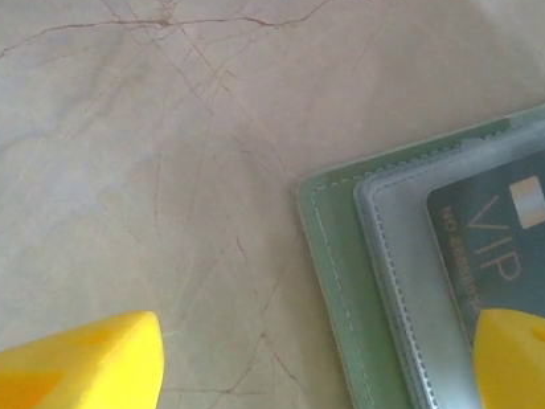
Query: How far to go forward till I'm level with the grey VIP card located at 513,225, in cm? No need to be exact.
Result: The grey VIP card located at 513,225 is 3 cm ahead.
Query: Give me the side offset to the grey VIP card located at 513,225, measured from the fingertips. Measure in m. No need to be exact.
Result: It's 0.05 m right.
